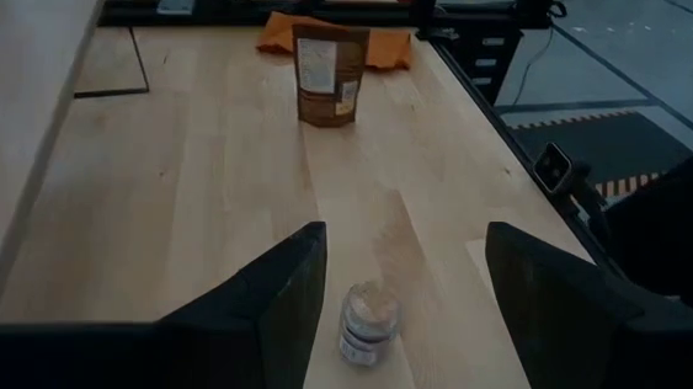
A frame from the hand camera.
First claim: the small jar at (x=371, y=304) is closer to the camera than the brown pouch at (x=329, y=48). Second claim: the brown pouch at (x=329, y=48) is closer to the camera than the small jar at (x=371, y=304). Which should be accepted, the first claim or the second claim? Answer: The first claim
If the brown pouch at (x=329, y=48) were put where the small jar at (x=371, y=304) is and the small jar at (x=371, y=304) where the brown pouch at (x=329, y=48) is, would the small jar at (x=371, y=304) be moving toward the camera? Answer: No
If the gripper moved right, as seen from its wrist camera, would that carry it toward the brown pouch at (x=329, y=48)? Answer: No
